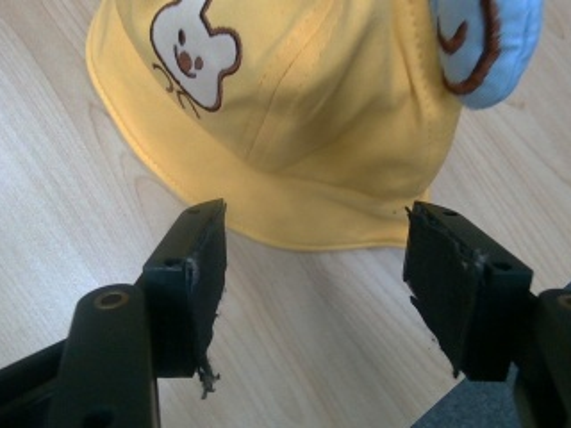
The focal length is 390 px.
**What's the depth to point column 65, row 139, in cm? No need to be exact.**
20 cm

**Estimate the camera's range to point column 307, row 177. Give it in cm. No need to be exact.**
18 cm

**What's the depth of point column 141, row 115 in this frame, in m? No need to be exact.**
0.19 m

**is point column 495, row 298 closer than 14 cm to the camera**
yes

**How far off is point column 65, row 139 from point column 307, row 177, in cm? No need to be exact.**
13 cm

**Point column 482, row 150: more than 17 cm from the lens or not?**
yes

